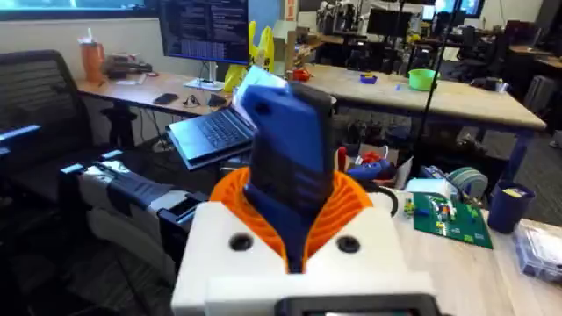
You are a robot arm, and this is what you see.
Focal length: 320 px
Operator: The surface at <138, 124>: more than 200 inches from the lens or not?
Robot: no
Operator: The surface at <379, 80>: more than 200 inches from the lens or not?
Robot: no
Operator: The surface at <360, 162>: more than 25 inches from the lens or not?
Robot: yes
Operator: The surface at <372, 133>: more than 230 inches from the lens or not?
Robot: no
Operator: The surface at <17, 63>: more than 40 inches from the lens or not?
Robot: yes
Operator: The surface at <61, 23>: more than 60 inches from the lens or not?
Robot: yes
